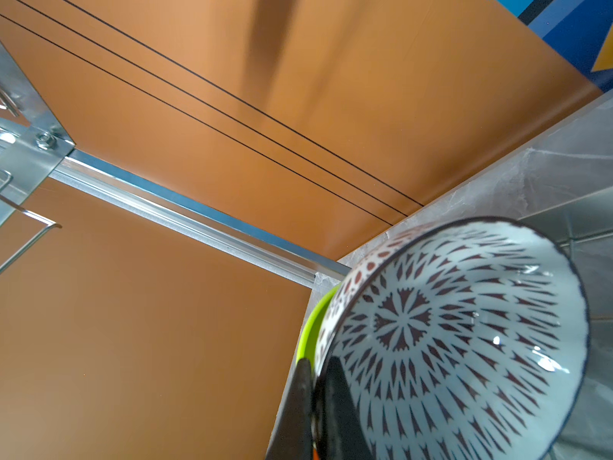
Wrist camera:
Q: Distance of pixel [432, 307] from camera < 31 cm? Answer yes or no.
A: Yes.
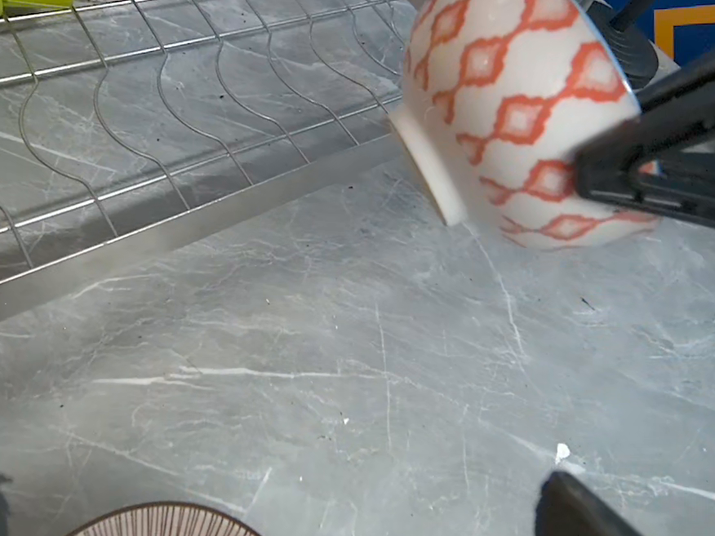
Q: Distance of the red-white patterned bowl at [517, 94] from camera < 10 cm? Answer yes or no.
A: No.
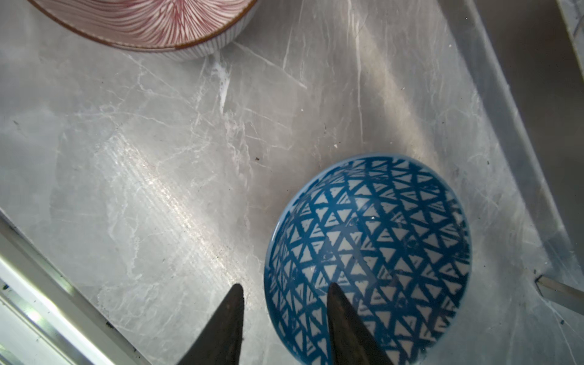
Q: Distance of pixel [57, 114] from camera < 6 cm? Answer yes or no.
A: No.
